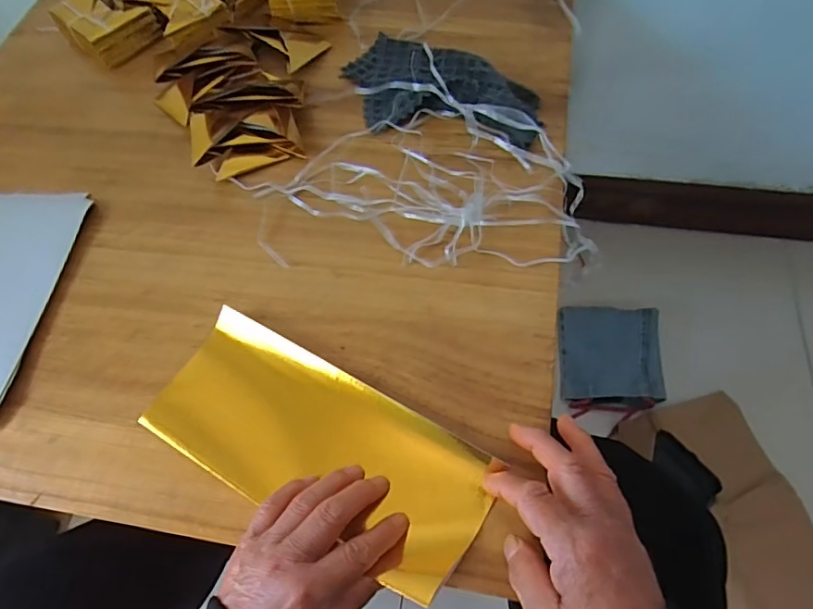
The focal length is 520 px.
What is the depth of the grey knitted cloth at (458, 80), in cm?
52.2
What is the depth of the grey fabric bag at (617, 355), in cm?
86.5
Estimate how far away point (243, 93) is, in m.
0.52
